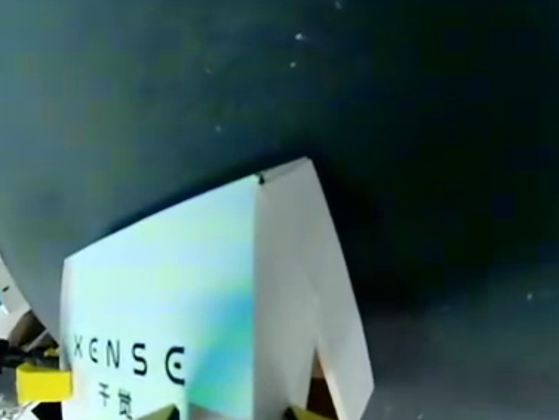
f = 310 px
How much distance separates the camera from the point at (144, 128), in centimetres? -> I'd say 16.9 cm.
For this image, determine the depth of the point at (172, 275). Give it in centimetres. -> Approximately 11.0 cm.
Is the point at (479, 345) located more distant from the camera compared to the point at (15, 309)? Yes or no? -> No.
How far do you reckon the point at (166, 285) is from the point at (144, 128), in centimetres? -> Close to 10.5 cm.
